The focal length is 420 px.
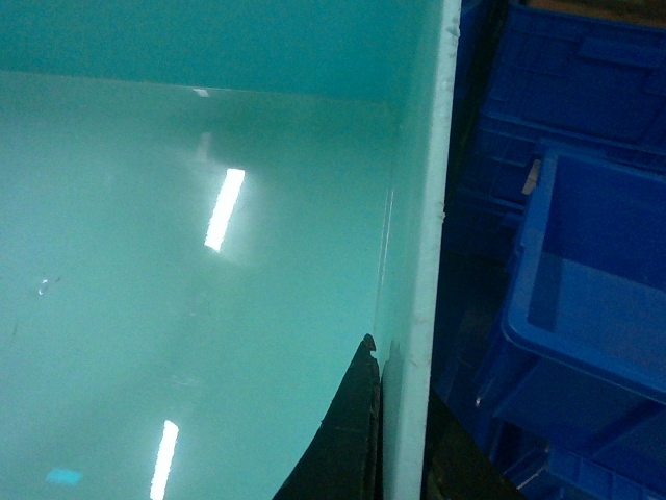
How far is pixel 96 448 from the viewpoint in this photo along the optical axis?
153 mm

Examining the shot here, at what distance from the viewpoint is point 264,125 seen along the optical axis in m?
0.191

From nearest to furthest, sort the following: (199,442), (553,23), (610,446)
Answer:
(199,442) → (610,446) → (553,23)

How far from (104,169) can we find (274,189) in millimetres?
81

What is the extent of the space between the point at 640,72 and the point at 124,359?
781 millimetres

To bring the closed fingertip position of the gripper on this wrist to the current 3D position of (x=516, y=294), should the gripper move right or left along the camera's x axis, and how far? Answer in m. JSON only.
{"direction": "right", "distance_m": 0.142}

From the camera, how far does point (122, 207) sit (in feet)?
0.607

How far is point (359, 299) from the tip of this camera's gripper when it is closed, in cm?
6.4

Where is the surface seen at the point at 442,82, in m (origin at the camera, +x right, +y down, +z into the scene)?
(0.020, -0.034, 0.081)

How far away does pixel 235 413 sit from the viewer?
153 mm

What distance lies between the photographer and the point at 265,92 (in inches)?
7.72

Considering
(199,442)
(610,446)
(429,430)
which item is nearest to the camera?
(429,430)

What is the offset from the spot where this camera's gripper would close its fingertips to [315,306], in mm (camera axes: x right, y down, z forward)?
(-19, -4, 64)

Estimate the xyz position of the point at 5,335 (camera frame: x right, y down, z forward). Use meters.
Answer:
(-0.136, 0.032, 0.169)

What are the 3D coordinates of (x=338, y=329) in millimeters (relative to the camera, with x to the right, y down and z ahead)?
(-1, 28, 162)

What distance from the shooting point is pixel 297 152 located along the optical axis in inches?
7.33

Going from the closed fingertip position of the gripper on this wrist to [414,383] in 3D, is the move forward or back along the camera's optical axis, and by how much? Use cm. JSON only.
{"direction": "back", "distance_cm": 3.5}

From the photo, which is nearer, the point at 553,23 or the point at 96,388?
the point at 96,388

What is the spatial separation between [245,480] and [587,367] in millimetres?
279

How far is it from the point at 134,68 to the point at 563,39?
67.8 centimetres

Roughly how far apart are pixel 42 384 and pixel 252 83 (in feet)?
0.507

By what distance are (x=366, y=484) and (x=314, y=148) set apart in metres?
0.151

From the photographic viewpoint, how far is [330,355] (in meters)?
0.159

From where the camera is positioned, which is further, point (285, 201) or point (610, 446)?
point (610, 446)

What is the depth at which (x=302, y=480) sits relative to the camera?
61 millimetres

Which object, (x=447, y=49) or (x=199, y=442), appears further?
(x=199, y=442)

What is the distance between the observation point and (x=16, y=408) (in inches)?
6.27
